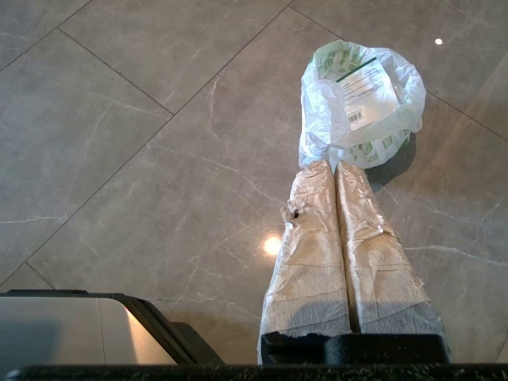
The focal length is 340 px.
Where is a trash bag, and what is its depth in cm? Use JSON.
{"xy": [363, 93], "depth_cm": 64.4}
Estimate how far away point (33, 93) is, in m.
0.796
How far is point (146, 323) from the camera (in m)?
0.400
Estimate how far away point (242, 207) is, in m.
0.705
